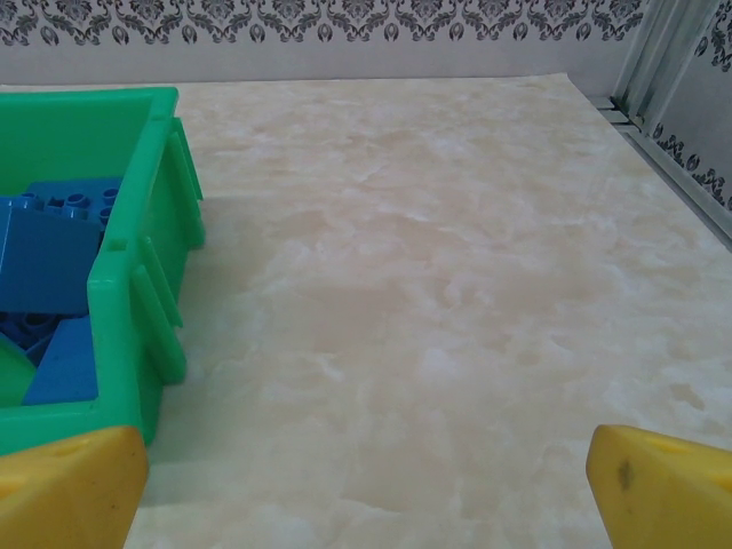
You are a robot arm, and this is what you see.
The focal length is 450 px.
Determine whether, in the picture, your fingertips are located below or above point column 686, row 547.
Above
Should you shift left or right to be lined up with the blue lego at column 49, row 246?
Left
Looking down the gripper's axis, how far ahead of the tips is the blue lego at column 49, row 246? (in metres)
Around 0.092 m
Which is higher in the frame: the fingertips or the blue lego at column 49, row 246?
The blue lego at column 49, row 246
